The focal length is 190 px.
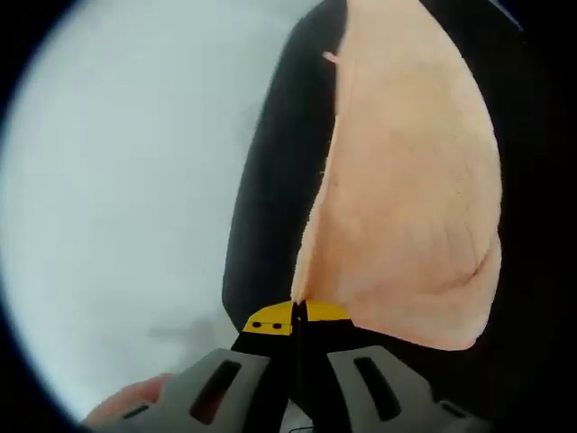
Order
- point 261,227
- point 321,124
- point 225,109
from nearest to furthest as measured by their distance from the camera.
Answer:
point 321,124 → point 261,227 → point 225,109

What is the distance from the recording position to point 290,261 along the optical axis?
0.268 metres

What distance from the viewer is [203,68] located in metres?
0.397

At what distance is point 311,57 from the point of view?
33.5 centimetres

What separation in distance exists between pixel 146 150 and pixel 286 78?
416mm

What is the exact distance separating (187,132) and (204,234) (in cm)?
28.1

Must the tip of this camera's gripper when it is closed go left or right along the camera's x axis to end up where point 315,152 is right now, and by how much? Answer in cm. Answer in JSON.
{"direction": "right", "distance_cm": 3.4}

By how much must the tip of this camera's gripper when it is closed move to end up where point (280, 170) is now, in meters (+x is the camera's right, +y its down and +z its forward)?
(-0.020, -0.135, 0.211)

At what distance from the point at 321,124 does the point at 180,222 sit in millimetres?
399

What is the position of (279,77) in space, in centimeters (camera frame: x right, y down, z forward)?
(-4.5, -44.0, 47.6)

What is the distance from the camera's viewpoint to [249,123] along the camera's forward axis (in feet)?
1.690

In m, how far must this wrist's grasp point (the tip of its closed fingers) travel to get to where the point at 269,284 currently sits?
0.195

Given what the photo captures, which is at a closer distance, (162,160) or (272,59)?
(162,160)

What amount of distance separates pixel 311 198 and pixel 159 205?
1.261 ft

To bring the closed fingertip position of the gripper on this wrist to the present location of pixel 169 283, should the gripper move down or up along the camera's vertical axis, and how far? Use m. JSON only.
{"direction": "down", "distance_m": 0.123}

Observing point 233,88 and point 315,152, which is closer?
point 315,152

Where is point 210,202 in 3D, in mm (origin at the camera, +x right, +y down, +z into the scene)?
(-221, -42, 474)

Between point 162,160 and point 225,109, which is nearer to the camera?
point 162,160

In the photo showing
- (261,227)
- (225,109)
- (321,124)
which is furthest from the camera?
(225,109)

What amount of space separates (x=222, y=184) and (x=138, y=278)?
13.77 inches

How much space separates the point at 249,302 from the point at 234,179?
32.9 centimetres

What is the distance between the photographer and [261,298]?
318 mm

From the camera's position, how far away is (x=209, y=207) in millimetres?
473

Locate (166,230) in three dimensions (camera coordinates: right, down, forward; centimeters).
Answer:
(-32.1, 3.1, 40.5)

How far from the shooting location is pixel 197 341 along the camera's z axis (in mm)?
447

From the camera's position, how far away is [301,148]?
0.965 feet

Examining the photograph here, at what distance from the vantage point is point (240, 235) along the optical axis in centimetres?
44.2
